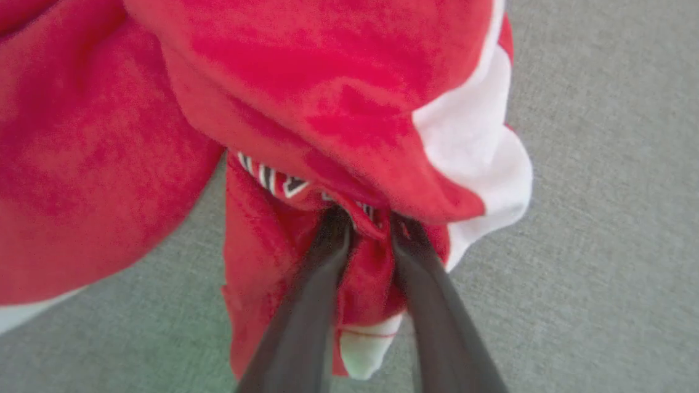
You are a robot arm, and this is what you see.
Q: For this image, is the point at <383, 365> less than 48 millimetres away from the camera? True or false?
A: false
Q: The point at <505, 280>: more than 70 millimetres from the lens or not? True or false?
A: true
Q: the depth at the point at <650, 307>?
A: 105 millimetres
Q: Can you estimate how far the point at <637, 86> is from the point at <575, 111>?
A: 34 millimetres
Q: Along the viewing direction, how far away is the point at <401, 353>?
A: 98 millimetres
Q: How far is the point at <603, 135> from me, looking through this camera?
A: 108 millimetres
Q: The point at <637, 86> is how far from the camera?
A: 112 millimetres
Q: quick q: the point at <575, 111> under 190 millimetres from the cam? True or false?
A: true
